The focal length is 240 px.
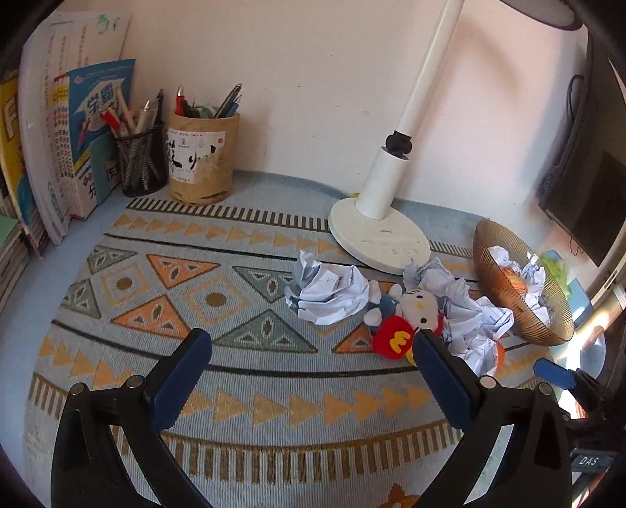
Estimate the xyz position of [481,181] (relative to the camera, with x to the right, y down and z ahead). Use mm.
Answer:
(353, -163, 385)

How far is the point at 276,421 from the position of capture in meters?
0.143

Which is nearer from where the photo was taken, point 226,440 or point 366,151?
point 226,440

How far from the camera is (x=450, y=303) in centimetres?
21.3

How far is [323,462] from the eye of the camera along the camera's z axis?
12.6cm

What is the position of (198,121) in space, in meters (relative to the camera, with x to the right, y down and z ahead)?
(-0.128, -0.160, 0.220)

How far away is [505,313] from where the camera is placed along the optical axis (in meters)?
0.202

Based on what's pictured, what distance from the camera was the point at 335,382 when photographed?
0.579 ft

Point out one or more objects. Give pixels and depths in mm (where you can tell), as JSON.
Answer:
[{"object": "white plush toy", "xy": [415, 313], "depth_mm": 202}, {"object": "dark monitor", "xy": [587, 164]}, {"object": "white desk lamp", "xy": [376, 238], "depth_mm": 307}, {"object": "ribbed golden bowl", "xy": [493, 266], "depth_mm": 245}]

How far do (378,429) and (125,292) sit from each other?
0.836 ft

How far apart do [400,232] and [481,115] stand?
28.2 cm

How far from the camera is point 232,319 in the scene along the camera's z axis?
0.196 metres

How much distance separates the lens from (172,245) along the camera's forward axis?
0.237 metres

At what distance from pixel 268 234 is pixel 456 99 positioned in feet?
1.236

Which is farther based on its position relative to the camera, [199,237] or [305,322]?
[199,237]

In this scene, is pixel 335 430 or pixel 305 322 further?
pixel 305 322

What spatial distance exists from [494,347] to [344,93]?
0.374 meters

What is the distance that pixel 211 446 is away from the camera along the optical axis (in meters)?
0.117
